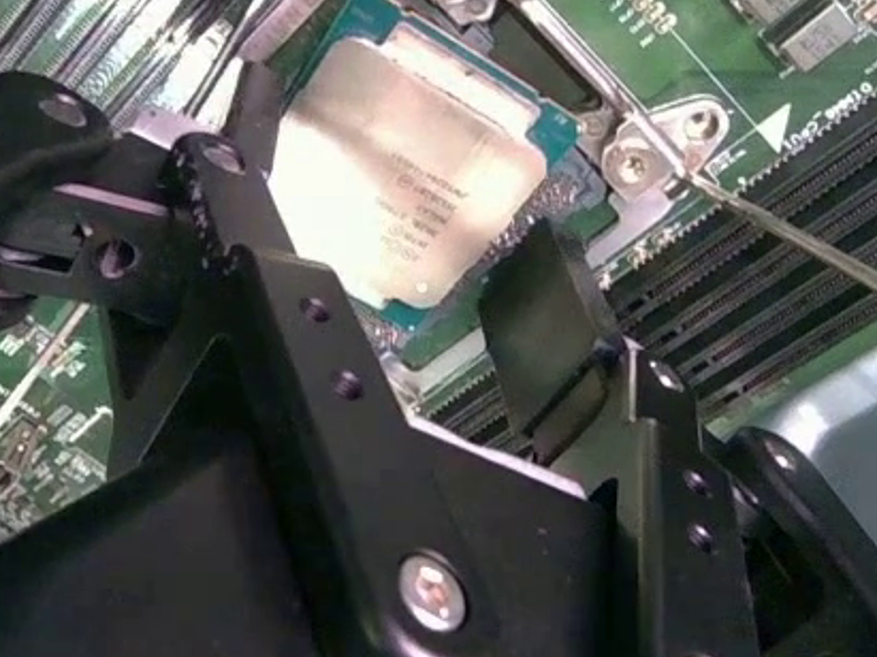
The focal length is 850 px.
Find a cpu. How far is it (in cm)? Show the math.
Pixel: (410, 167)
Edge pixels: (292, 90), (502, 233)
Size in the image = √((502 - 292)² + (233 - 90)²) = 254 px
Actual size ≈ 4.5 cm
Distance from the camera = focal length × actual size / size in the image = 850 × 4.5 / 254 = 15.1 cm
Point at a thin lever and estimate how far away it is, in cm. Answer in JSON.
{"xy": [863, 274], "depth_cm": 10.9}
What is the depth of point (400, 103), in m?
0.141
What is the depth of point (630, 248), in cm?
15.9
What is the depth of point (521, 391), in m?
0.137
